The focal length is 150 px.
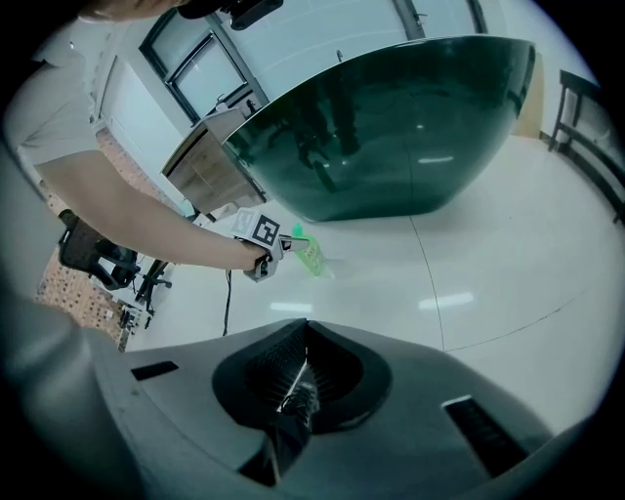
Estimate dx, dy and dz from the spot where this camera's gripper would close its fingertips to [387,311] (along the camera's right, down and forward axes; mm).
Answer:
(239, 130, 290)

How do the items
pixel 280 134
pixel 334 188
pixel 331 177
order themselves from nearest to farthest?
pixel 280 134 → pixel 331 177 → pixel 334 188

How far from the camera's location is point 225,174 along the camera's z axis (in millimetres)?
907

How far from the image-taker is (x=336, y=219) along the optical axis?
66.2 centimetres

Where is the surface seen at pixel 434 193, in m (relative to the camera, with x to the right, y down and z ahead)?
(0.422, -0.192, 0.398)

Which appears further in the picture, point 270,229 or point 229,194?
point 229,194

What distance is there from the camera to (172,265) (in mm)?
1369

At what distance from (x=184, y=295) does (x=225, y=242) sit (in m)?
1.076

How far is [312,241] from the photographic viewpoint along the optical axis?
0.460 meters

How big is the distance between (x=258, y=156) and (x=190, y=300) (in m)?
1.014

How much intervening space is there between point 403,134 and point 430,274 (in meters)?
0.412

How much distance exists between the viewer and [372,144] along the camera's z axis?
1.016 ft

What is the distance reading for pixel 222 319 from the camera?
0.629 m

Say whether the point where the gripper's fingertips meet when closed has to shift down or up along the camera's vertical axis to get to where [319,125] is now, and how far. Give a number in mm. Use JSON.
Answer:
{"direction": "up", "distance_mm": 355}

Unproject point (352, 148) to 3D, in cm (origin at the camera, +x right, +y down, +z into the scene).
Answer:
(11.0, -26.6, 33.6)

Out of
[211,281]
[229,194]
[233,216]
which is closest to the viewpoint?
[211,281]

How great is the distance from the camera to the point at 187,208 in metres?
1.865

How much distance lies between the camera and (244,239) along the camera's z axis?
0.996 ft

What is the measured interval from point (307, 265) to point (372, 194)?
33.4 cm

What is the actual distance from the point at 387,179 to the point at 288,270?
1.677 ft

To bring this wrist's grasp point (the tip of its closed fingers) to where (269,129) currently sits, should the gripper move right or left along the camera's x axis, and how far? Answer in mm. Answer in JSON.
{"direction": "left", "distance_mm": 102}

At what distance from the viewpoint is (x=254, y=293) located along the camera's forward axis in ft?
2.103

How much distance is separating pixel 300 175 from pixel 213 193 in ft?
3.325

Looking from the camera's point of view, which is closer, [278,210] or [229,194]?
[278,210]

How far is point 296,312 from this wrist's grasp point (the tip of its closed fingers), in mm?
443

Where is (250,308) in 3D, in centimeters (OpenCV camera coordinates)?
(-26.4, 25.7, 60.4)

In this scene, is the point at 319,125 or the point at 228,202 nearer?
the point at 319,125
